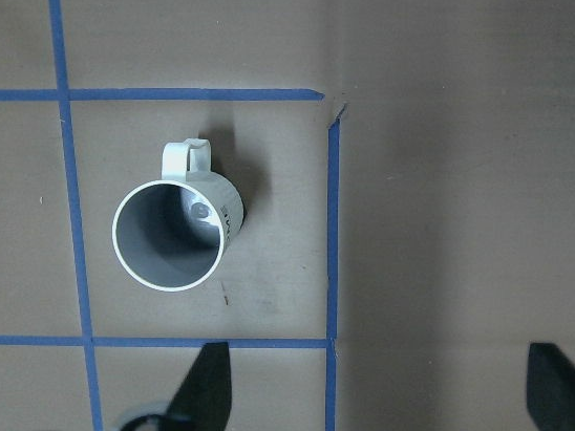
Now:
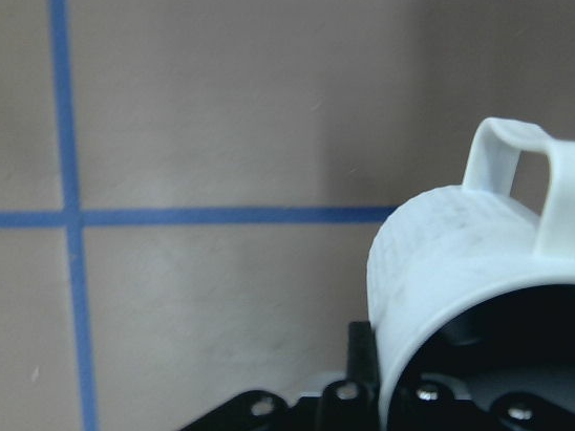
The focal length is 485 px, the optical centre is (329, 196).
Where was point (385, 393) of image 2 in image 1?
moved
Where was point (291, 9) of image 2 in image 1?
out of view
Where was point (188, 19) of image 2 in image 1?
out of view
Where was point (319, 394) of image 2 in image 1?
on the gripper
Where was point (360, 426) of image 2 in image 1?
on the gripper
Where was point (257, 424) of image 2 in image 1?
on the gripper
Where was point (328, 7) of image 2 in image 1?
out of view
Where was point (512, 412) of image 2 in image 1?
on the gripper
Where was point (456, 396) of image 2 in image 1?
on the gripper
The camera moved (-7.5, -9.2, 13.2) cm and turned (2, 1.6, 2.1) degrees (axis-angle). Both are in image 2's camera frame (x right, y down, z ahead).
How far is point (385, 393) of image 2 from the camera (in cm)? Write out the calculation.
In image 1: it moved, so can't triangulate
Depth ≈ 12.1 cm
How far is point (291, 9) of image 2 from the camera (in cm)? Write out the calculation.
In image 1: out of view, so can't triangulate
Depth ≈ 28.0 cm
